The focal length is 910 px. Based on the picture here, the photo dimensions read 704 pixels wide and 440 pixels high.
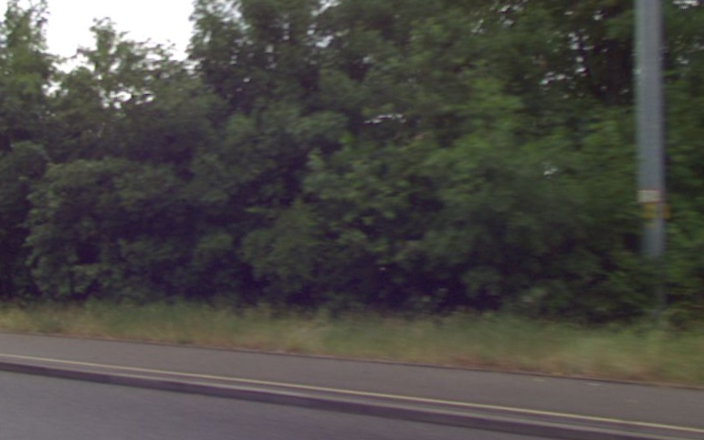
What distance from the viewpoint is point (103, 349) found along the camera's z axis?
40.3 ft

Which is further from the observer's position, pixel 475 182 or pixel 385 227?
pixel 385 227

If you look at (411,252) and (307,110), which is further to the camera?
(307,110)

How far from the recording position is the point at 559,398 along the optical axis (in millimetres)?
8516

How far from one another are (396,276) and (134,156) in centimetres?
592

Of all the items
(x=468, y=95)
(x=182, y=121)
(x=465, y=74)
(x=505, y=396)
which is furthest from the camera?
(x=465, y=74)

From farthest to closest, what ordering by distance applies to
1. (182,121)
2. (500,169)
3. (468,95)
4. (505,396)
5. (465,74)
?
(465,74) > (182,121) > (468,95) > (500,169) > (505,396)

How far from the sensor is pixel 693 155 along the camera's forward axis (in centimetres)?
1450

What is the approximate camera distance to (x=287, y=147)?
1525 centimetres

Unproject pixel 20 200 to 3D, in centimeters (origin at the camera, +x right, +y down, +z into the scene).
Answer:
(-646, -39, 1706)

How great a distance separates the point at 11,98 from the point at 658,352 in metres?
12.7

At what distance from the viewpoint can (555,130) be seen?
15743 millimetres

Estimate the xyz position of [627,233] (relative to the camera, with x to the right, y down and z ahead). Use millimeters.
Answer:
(3787, 194, 13980)

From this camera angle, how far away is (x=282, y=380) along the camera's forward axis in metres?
9.33

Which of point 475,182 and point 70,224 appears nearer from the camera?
point 475,182

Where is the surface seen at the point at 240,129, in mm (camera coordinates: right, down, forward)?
(-1828, -1455, 14969)

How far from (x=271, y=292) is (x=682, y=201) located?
6.97m

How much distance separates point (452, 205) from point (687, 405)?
4813mm

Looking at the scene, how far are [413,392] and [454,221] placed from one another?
509 centimetres

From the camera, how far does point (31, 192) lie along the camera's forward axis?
17.1m

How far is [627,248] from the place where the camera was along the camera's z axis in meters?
13.4

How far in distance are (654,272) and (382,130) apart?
442 cm

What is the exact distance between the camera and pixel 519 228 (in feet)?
42.1
